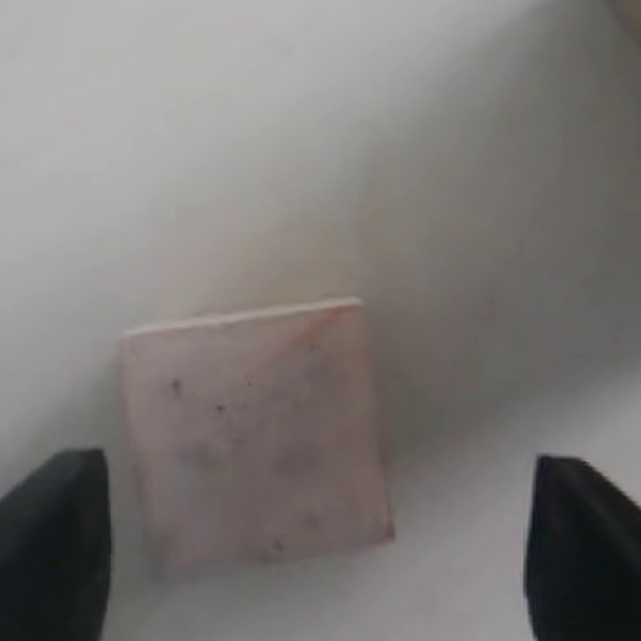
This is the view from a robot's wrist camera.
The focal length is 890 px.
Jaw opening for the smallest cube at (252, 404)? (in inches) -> 1.5 in
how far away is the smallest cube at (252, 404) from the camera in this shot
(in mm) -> 142 mm from the camera.
